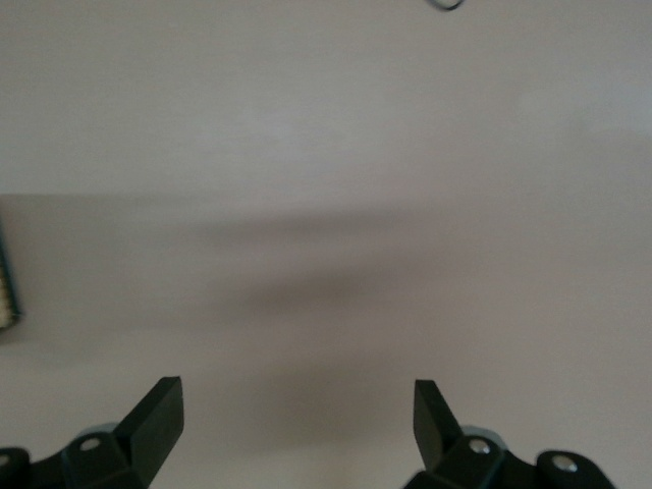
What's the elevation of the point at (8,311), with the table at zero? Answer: 18 millimeters.
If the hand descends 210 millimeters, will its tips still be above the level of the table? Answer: Yes.
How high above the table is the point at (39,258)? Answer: 0 millimeters.
